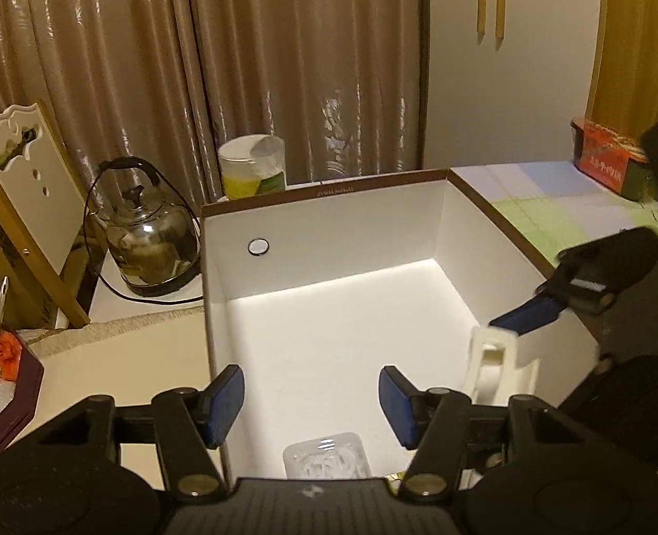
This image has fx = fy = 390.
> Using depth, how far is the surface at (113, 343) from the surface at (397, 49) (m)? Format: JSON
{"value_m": 1.307}
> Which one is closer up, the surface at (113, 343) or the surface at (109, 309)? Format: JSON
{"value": "surface at (113, 343)"}
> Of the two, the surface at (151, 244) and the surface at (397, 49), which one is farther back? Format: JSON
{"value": "surface at (397, 49)"}
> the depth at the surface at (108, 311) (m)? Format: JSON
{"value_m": 0.831}
